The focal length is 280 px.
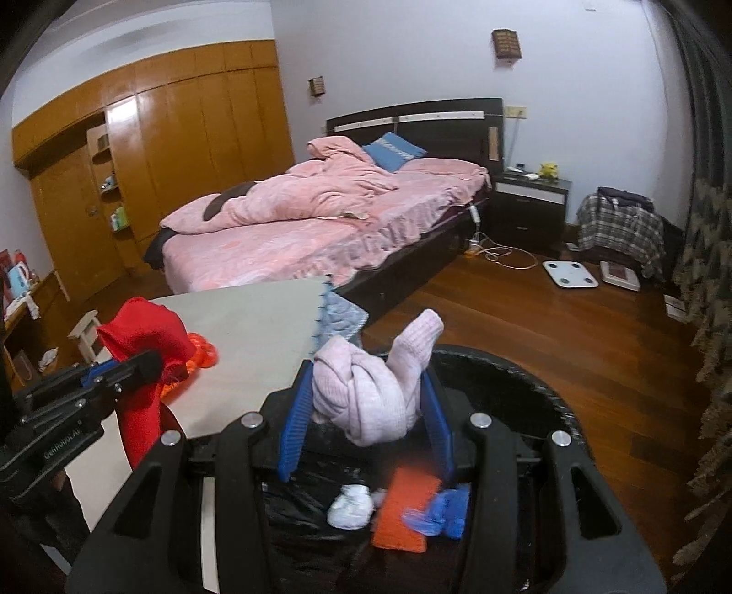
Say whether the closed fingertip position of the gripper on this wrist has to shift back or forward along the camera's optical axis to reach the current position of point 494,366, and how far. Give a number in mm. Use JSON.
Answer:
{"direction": "forward", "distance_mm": 174}

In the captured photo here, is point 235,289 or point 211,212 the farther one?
point 211,212

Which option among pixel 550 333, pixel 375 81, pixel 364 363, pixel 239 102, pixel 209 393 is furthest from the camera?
pixel 239 102

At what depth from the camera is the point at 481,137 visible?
168.7 centimetres

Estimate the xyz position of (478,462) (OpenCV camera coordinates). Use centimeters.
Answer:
(3.0, 4.3, 6.1)

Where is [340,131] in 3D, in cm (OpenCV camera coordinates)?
(-28.2, -177.3, 257.4)

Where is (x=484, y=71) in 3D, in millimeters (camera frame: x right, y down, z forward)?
(859, -1670, 1405)

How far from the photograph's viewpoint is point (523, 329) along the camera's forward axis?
105.3cm

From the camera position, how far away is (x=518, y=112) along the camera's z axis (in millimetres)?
1434

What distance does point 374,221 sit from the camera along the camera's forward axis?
108.9 cm

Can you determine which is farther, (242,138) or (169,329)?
(242,138)

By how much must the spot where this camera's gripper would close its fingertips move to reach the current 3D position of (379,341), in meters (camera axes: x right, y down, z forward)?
(0.048, 0.132, 1.006)

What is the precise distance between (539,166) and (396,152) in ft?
3.65

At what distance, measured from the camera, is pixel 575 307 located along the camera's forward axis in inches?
42.73

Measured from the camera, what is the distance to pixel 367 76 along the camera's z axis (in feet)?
6.75

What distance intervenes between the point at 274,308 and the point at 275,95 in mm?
3673

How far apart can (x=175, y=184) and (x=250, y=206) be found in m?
2.16

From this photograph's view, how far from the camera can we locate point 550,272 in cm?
134.7

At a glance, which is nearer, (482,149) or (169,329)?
(169,329)

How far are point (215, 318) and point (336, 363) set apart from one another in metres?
0.50

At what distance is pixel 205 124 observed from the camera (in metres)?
2.36

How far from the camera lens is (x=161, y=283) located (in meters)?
2.13

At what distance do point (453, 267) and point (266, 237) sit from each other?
3.368ft

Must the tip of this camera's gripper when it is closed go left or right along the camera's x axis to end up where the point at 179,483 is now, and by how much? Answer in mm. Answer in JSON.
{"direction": "left", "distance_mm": 49}

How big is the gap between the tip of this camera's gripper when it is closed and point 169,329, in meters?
0.12

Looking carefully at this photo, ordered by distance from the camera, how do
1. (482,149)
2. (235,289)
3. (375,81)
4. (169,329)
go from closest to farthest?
(169,329)
(235,289)
(482,149)
(375,81)

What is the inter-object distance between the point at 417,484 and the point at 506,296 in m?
1.15
